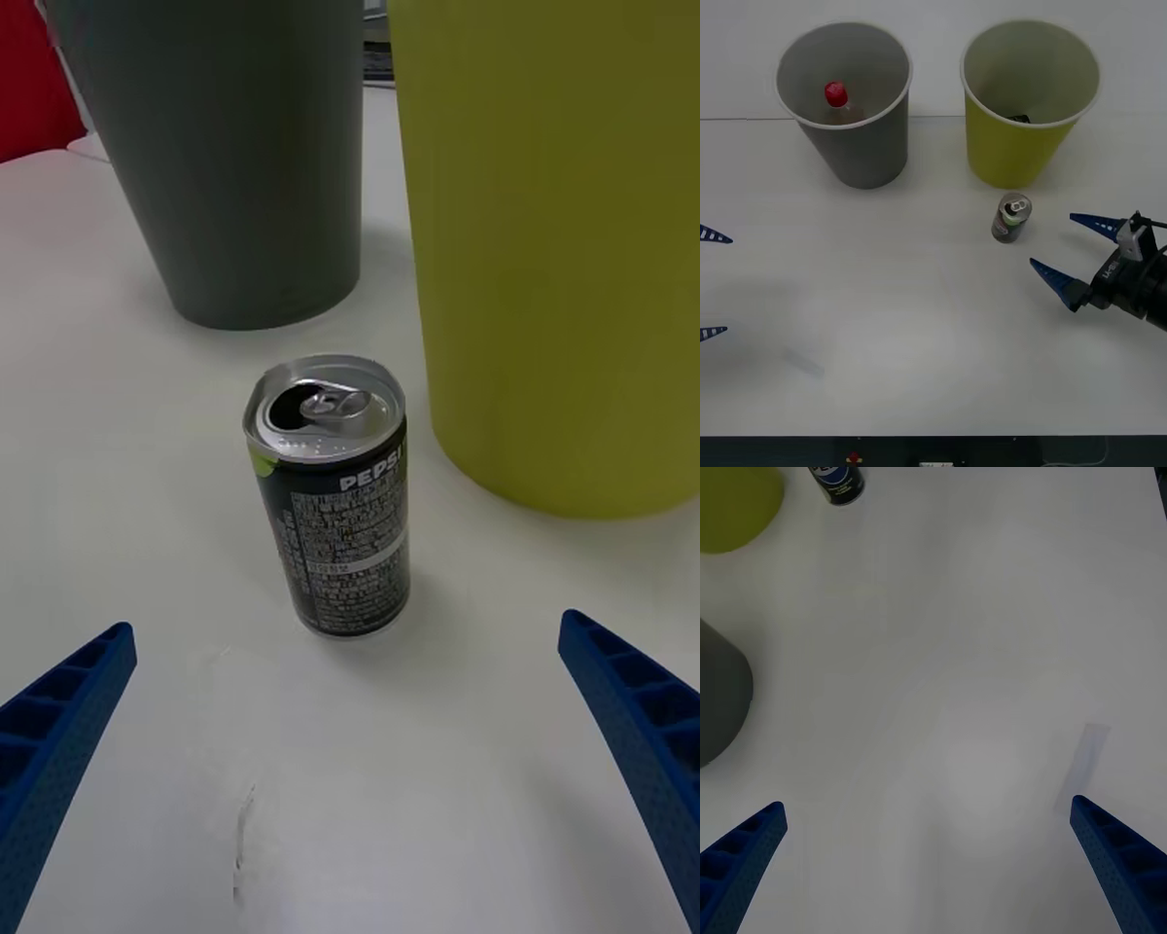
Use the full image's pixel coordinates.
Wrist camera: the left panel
object length the can seen at <331, 497> - 4.3 inches.
true width of the can seen at <331, 497> - 2.0 inches.
the can seen at <331, 497> z-depth - 6.8 inches.
